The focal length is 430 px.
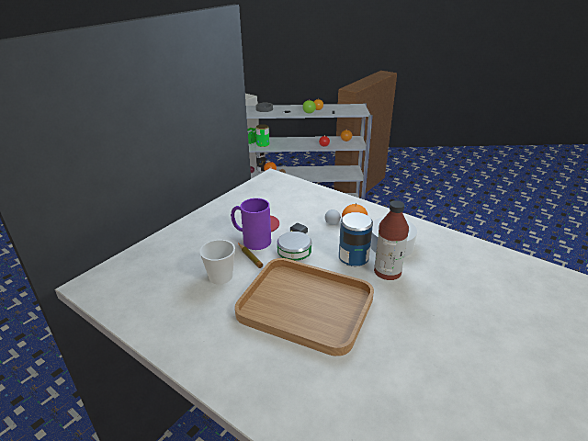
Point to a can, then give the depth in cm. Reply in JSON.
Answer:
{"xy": [355, 239], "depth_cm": 97.9}

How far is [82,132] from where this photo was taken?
1010 millimetres

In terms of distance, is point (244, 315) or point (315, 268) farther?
point (315, 268)

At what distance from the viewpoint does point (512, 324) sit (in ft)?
2.848

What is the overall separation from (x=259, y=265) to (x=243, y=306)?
131 mm

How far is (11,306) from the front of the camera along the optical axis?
7.321 ft

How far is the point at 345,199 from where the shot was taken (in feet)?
4.235

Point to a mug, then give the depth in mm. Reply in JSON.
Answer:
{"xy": [254, 223], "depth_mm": 1042}

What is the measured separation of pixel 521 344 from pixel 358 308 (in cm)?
31.3

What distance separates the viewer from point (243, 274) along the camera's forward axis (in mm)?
1007

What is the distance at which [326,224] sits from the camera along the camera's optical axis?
1179mm

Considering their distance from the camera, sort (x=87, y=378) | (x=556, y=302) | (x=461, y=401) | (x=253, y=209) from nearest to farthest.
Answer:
1. (x=461, y=401)
2. (x=556, y=302)
3. (x=253, y=209)
4. (x=87, y=378)

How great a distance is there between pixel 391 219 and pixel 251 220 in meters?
0.332

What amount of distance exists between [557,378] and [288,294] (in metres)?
0.521

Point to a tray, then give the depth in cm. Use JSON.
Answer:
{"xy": [306, 305], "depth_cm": 91.5}

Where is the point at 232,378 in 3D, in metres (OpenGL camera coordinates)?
(-0.108, -0.280, -0.766)

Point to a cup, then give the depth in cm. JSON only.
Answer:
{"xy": [219, 267], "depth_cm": 94.2}

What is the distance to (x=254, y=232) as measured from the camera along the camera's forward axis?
3.465 ft

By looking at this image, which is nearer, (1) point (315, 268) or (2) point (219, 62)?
(1) point (315, 268)

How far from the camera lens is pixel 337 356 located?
806mm

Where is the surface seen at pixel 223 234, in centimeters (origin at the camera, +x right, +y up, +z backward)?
(-18.5, -3.8, -114.3)
